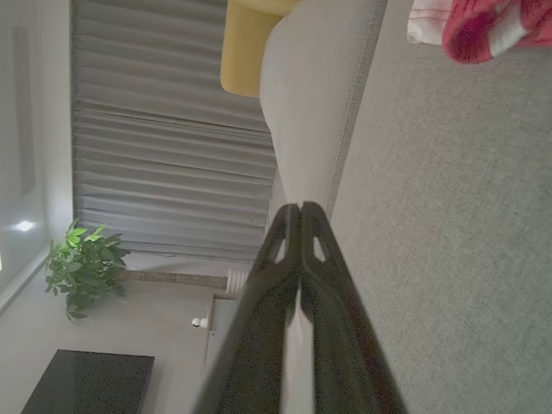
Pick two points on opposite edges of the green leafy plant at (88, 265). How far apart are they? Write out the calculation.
Real span: about 74.1 cm
Opposite edges: (54, 294), (119, 239)
Span in pixels = sqrt((119 - 54)^2 + (294 - 239)^2) = 85 px
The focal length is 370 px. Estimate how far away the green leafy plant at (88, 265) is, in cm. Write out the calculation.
Depth = focal length * real span / span in pixels = 370 * 74.1 / 85 = 322.6 cm
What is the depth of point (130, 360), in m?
2.737
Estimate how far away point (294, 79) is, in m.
0.944
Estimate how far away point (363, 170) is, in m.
0.335
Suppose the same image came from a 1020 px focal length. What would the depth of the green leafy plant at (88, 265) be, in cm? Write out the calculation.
Depth = focal length * real span / span in pixels = 1020 * 74.1 / 85 = 889.2 cm
